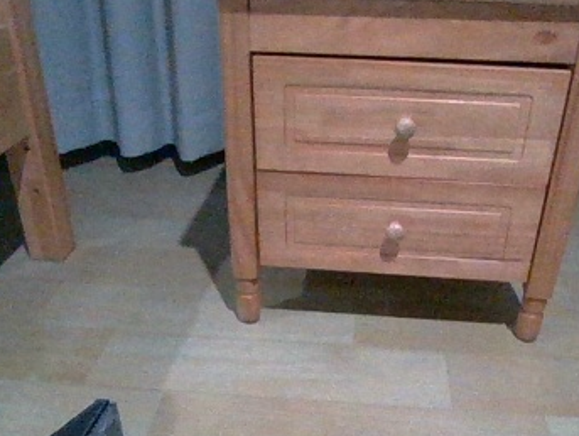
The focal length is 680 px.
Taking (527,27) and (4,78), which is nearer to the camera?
(527,27)

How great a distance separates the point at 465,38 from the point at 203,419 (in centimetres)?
53.5

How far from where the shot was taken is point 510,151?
0.810 metres

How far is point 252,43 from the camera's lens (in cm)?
79.0

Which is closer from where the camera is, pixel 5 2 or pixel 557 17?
pixel 557 17

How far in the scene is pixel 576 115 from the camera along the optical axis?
30.56 inches

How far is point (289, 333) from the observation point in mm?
957

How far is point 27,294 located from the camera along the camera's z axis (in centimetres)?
105.2

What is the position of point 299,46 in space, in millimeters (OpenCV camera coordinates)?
(13, -192, 785)

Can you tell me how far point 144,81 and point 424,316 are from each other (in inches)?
27.24

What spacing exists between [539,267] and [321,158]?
319mm

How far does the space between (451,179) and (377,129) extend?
0.371 ft

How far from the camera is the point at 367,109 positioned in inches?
31.99

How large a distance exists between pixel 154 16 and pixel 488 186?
0.721 meters

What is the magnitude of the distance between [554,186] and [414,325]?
0.292 meters

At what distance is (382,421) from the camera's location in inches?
31.24

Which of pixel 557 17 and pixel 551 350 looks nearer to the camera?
pixel 557 17

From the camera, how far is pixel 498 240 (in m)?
0.861

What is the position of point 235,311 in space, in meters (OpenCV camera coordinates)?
(-0.080, 0.141, 1.009)

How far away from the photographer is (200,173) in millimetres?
1476

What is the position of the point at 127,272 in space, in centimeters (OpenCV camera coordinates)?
(-26.4, 9.1, 111.5)
